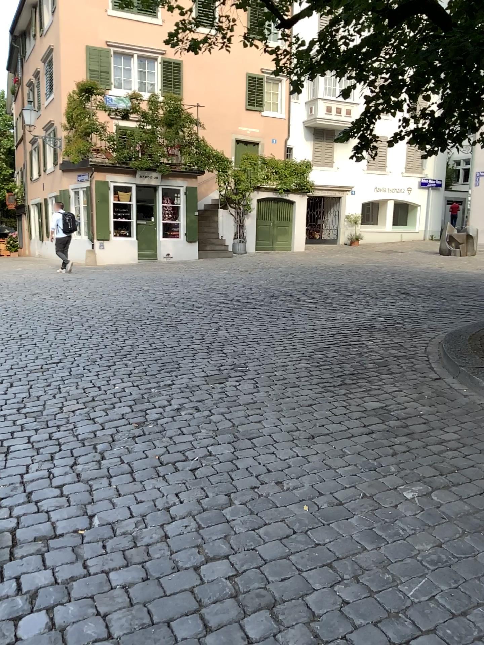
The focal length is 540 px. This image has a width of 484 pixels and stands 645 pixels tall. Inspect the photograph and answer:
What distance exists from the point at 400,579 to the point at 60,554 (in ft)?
4.73

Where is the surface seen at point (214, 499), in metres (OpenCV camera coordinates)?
(-0.15, 0.92, 2.76)

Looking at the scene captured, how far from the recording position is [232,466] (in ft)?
10.2

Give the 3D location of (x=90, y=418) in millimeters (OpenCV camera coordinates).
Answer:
(-1101, 707, 3871)

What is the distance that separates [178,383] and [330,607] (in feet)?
9.23

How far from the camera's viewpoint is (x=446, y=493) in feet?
9.15

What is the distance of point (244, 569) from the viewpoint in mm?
2213

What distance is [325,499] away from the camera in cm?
275

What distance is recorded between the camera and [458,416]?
3910 millimetres

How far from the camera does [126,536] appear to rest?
2.45 m

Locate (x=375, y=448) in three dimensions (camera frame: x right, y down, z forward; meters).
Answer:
(0.83, 0.80, 3.35)

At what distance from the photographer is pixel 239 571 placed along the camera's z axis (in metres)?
2.20

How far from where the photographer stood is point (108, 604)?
2.02 meters

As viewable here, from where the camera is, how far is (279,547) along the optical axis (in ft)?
7.73

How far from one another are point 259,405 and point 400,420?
3.40 feet

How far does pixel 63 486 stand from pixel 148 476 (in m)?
0.46
